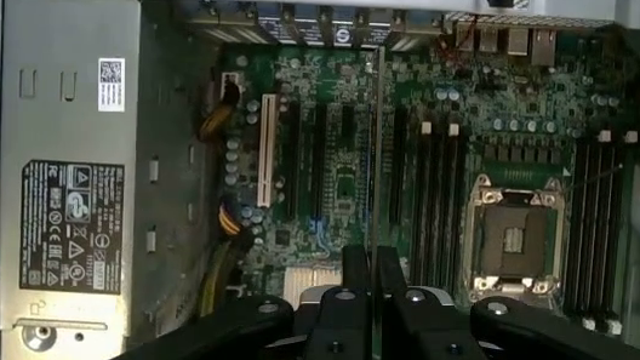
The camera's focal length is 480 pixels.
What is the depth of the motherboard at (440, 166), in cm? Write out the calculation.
Physical size: about 31.5 cm
Endpoints: (222, 156), (627, 176)
Size in pixels = sqrt((627 - 222)^2 + (176 - 156)^2) = 405 px
Depth = focal length * physical size / size in pixels = 480 * 31.5 / 405 = 37.3 cm
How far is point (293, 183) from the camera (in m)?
0.37
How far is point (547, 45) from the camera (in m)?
0.34
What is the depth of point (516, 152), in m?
0.37
